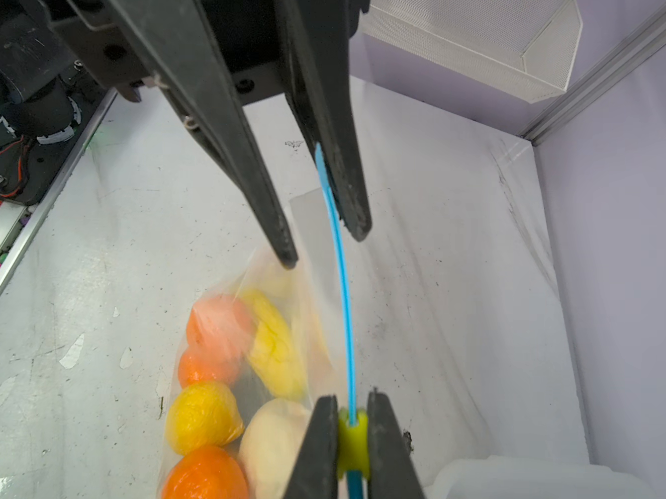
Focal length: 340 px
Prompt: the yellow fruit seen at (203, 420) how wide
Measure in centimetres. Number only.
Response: 5.7

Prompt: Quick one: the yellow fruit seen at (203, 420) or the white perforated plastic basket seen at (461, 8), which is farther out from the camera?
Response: white perforated plastic basket

